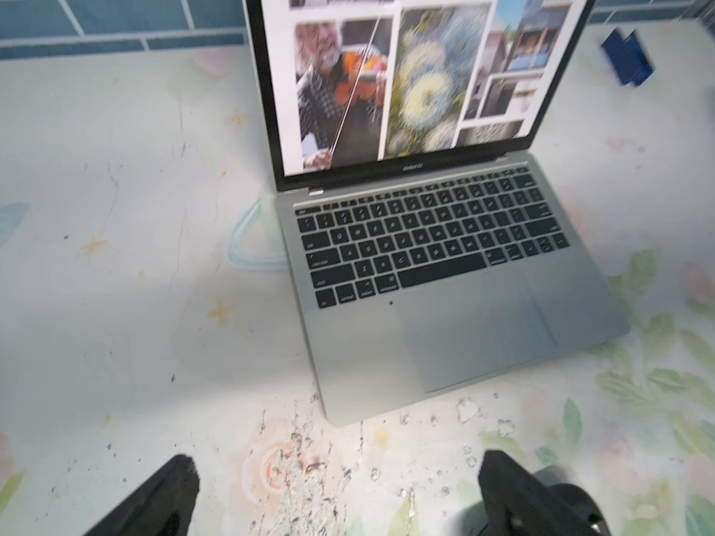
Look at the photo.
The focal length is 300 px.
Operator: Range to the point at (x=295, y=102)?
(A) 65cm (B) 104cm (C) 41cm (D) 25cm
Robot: D
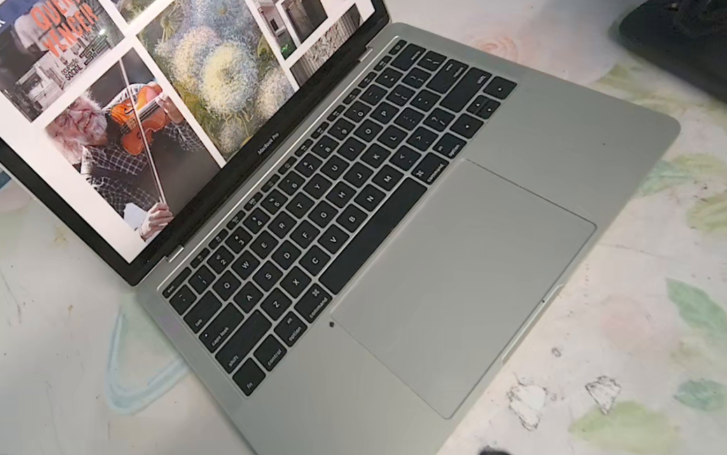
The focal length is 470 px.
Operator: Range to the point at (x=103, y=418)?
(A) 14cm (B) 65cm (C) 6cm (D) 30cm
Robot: D
